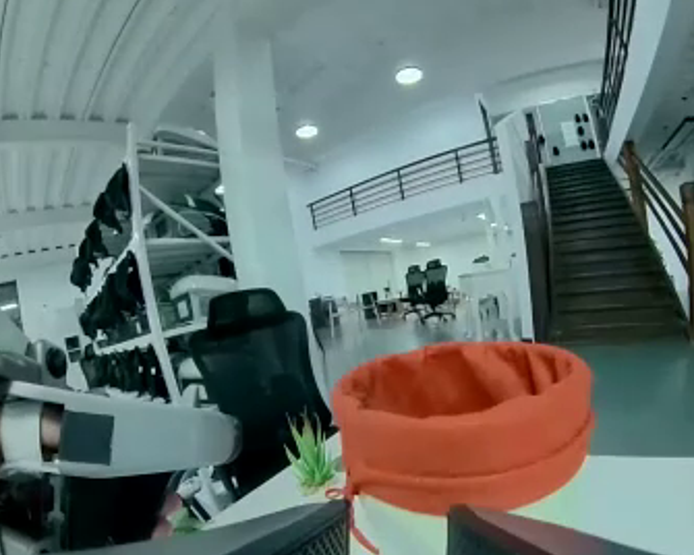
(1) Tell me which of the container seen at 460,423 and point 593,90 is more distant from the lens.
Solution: point 593,90
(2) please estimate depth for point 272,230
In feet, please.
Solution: 5.3
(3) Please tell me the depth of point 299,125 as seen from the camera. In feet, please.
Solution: 20.0
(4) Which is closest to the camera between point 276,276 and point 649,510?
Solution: point 649,510
